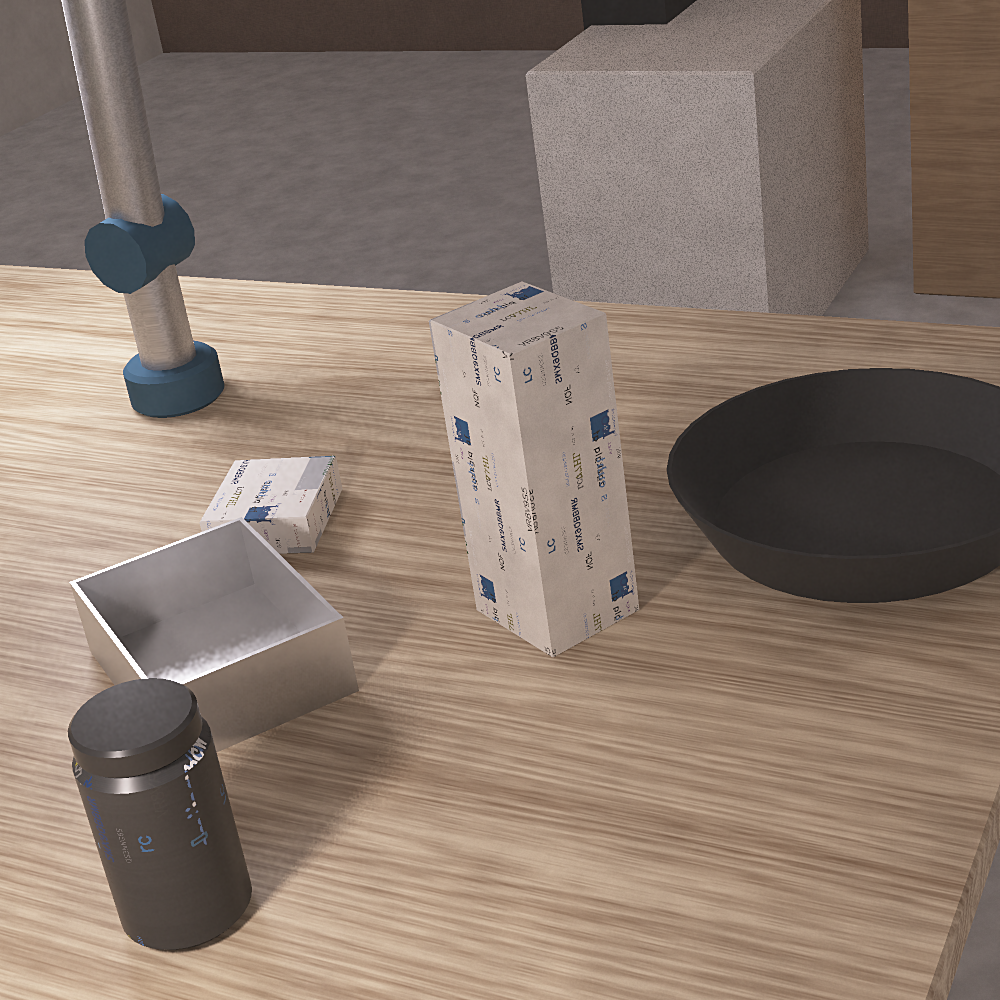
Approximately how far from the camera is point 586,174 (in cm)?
264.3

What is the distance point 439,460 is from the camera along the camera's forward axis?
4.028ft

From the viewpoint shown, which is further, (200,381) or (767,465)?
(200,381)

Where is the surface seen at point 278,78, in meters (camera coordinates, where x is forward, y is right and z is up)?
(4.669, -0.592, 1.127)

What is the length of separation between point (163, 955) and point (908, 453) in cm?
58.3

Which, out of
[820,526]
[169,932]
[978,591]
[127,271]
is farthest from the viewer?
[127,271]

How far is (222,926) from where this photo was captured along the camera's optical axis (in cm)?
82.3

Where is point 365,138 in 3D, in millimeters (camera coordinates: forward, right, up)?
(4093, -315, 847)

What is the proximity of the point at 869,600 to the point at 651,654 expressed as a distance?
13.0 cm

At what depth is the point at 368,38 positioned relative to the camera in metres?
4.77

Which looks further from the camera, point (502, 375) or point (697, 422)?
point (697, 422)

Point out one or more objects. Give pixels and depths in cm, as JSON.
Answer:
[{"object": "box", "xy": [279, 500], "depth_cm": 114.9}, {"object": "jar", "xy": [159, 813], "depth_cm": 78.1}]

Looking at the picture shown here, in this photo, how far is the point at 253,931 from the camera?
0.83 metres

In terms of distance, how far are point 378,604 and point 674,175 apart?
1.64 metres

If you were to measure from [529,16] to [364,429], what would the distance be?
11.362 ft

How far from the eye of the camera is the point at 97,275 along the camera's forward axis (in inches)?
51.57

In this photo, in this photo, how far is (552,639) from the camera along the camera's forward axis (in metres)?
0.99

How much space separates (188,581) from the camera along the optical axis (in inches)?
42.62
